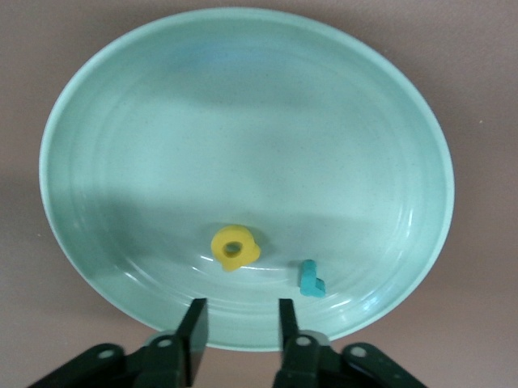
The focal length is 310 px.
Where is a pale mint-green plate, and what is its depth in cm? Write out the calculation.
Location: (256, 119)
Opposite edges: (50, 117), (444, 239)
Apparent size = √((444 - 50)² + (239 - 117)²) = 412 px
Real size ≈ 18.5 cm
Distance = focal length × real size / apparent size = 310 × 18.5 / 412 = 13.9 cm
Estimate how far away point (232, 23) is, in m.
0.110
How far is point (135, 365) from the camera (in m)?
0.110
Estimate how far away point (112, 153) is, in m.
0.154
